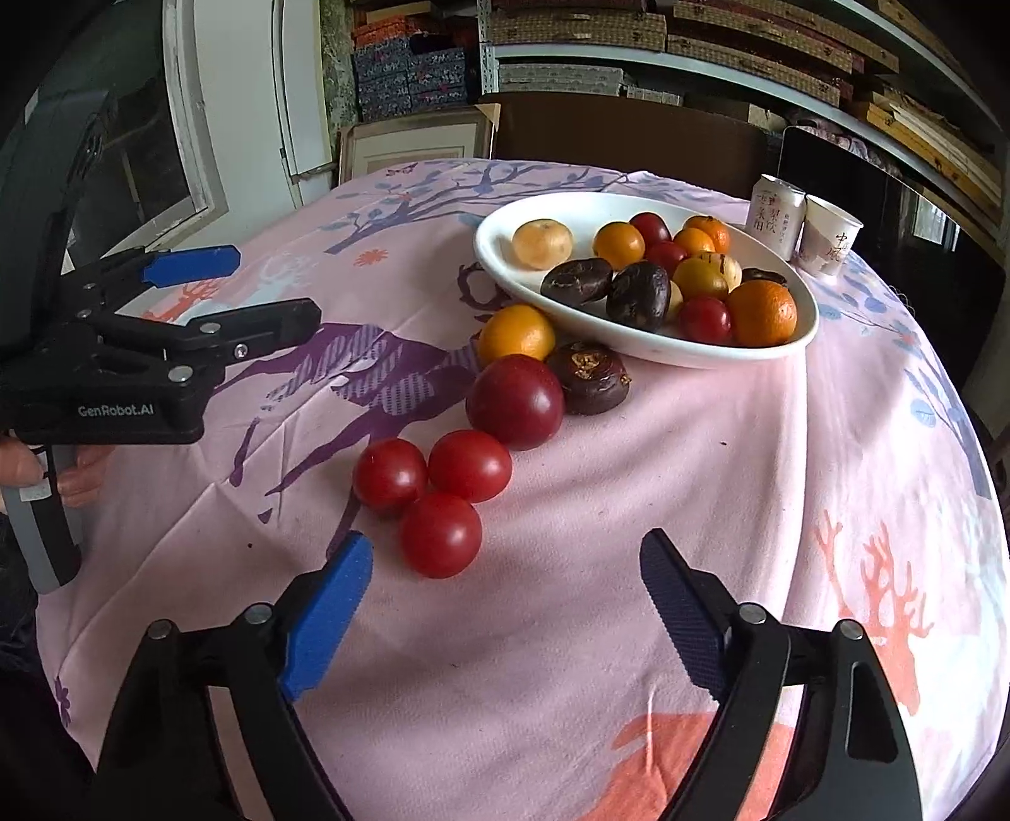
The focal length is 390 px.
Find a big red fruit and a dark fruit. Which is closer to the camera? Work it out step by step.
Big red fruit: pixel (515, 401), depth ≈ 15.0 cm
Dark fruit: pixel (589, 377), depth ≈ 17.4 cm
Comparison: 15.0 < 17.4
Closer to the camera: big red fruit
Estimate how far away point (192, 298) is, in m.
0.299
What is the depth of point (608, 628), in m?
0.118
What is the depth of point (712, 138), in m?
0.745
